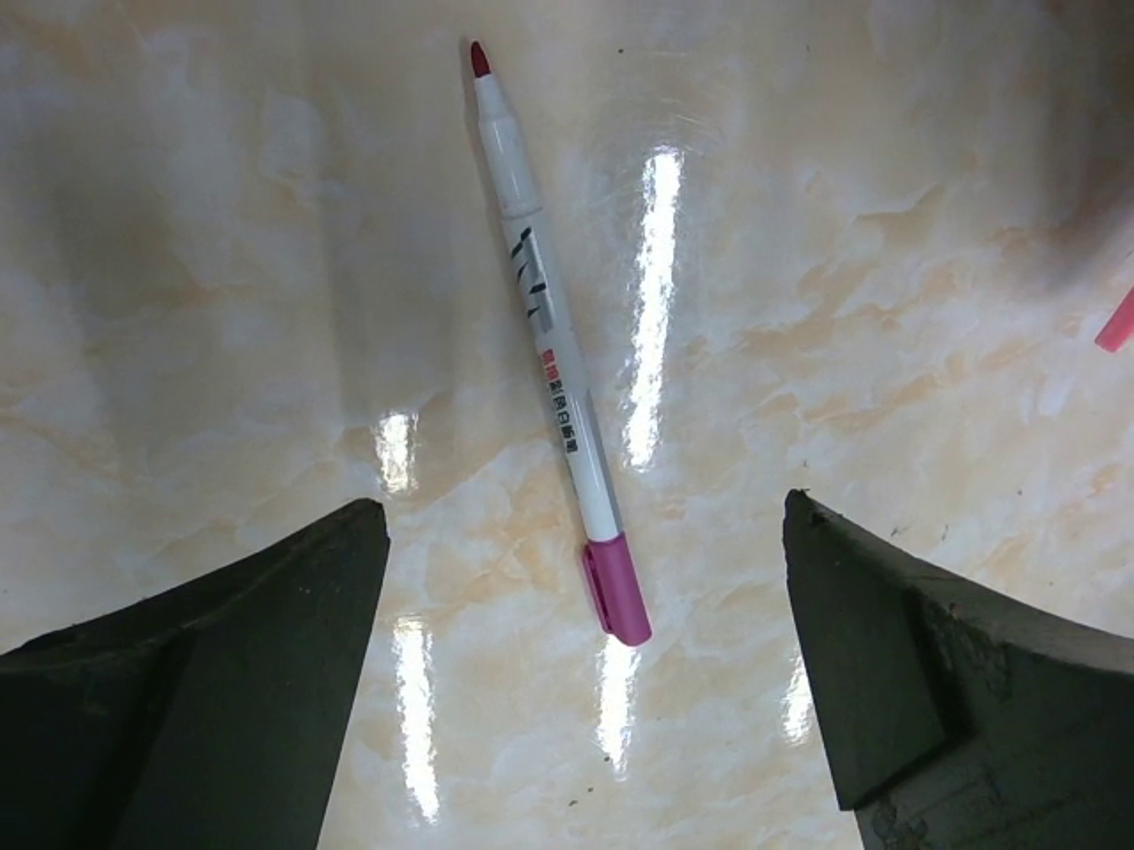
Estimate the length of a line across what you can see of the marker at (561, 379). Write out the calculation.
Physical size ≈ 16.9 cm
Edge pixels: (476, 42), (628, 643)
Size in pixels = √((628 - 476)² + (643 - 42)²) = 620 px
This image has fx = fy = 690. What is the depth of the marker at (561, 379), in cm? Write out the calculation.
Depth = focal length × physical size / size in pixels = 690 × 16.9 / 620 = 18.8 cm
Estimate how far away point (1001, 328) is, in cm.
22.0
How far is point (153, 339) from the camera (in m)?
0.152
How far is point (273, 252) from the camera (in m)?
0.151
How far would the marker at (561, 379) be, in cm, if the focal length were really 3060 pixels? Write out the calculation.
Depth = focal length × physical size / size in pixels = 3060 × 16.9 / 620 = 83.4 cm
